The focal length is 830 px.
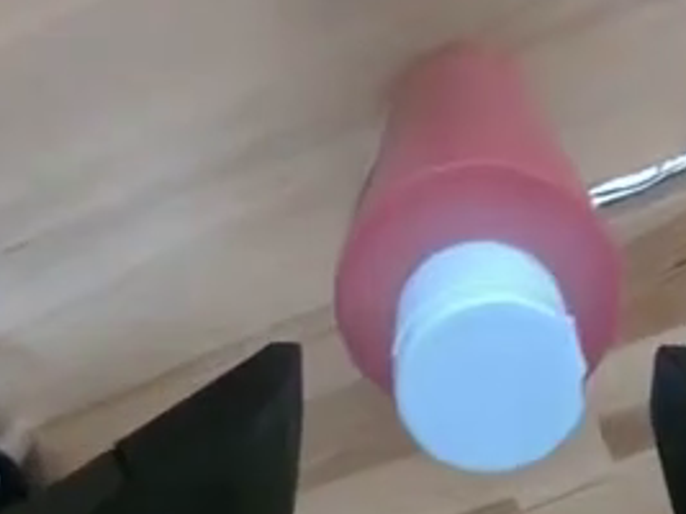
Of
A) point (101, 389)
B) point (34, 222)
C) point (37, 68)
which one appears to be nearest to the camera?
point (37, 68)

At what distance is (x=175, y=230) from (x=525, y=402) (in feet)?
0.643

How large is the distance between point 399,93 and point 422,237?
0.129 meters

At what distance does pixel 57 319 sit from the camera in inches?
12.11

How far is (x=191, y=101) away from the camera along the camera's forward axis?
27.2 centimetres

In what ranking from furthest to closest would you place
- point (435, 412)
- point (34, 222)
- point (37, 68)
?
point (34, 222) > point (37, 68) > point (435, 412)

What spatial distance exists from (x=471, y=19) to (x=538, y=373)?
166mm

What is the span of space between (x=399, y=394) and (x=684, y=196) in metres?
0.186

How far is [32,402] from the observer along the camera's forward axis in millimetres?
322

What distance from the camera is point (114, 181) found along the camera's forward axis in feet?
0.937

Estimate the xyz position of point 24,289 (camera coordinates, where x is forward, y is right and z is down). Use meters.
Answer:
(0.305, -0.113, 0.011)

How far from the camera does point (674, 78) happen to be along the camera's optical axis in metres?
0.251

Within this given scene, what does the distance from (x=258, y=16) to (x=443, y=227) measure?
152 mm

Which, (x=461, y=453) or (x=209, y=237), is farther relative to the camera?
(x=209, y=237)

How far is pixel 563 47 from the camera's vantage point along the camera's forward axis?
25.2cm

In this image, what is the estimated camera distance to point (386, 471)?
1.036 ft

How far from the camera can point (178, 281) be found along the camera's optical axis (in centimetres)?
29.7

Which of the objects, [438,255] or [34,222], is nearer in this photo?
[438,255]

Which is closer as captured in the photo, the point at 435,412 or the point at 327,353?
the point at 435,412

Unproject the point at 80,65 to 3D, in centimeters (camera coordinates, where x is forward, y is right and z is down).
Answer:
(27.2, -8.4, -6.1)

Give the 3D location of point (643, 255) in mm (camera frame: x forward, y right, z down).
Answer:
(273, 101, 0)

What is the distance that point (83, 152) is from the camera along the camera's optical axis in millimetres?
283

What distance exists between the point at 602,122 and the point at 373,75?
0.074 meters
